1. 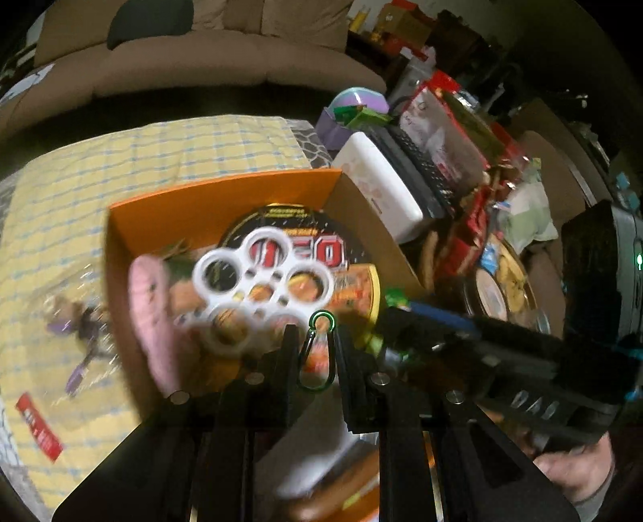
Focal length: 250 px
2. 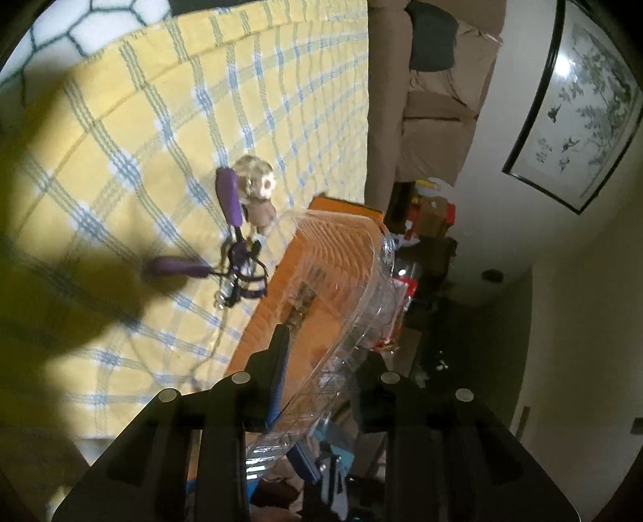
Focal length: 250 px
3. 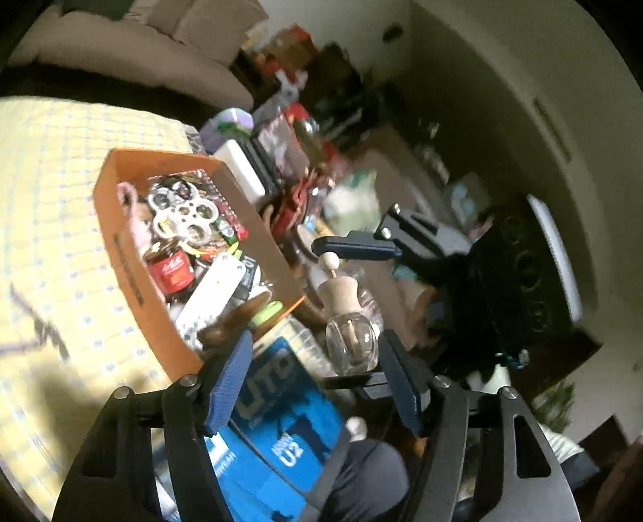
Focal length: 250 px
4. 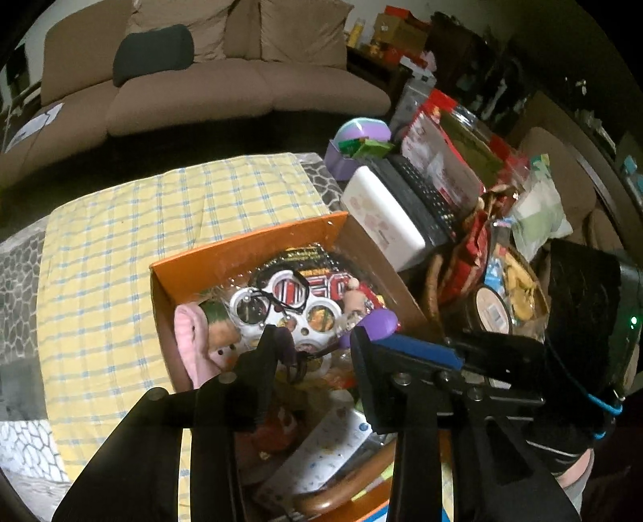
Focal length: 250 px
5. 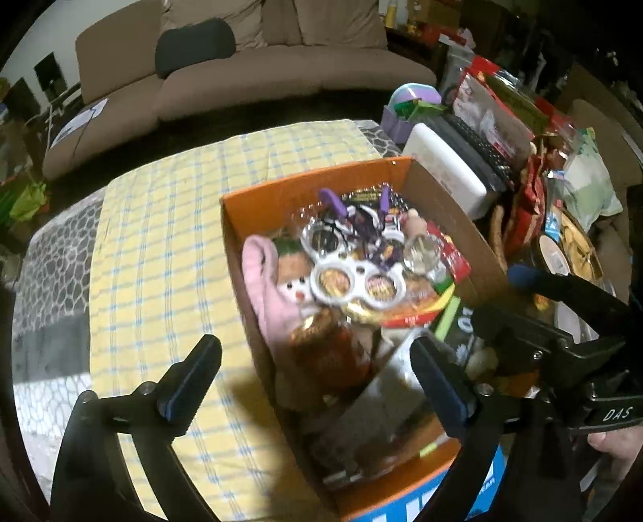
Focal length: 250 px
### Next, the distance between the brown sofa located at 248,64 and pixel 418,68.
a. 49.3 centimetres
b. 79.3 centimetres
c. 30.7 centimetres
b

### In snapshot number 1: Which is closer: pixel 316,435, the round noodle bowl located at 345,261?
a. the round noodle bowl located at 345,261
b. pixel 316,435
b

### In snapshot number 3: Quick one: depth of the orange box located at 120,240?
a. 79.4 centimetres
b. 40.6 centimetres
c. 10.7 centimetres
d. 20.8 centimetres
d

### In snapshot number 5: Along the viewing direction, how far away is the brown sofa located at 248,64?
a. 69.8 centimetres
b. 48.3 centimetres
a

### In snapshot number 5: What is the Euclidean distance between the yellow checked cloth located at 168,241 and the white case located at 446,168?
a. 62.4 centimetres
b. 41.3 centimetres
b

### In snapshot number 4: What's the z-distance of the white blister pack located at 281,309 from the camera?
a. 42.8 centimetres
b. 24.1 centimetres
b

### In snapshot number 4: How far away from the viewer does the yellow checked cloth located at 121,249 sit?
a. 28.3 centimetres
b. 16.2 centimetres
a

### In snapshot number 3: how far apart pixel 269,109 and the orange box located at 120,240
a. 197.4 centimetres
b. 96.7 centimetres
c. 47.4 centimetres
a

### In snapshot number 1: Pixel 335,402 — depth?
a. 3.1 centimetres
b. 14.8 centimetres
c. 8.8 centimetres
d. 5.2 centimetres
b

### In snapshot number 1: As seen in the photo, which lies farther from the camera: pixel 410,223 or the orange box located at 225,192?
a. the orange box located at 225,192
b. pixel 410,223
b

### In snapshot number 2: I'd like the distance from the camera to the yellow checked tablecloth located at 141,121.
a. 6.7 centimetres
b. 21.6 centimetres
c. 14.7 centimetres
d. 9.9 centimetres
a

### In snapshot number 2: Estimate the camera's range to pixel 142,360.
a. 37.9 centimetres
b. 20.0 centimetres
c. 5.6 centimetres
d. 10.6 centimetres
d

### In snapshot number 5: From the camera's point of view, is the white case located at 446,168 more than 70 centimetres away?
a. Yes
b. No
b

